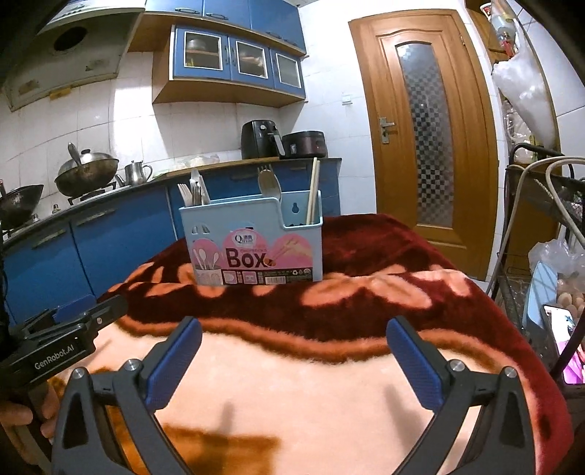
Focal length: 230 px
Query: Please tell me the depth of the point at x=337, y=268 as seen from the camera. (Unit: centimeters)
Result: 33.0 cm
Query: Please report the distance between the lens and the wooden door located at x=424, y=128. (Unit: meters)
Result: 1.060 m
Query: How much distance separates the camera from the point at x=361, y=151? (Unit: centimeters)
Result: 140.6 cm
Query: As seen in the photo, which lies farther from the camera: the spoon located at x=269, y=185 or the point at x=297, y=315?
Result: the spoon located at x=269, y=185
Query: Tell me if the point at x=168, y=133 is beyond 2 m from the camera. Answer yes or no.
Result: no
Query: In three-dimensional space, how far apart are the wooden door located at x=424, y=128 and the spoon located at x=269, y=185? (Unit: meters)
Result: 1.335 m
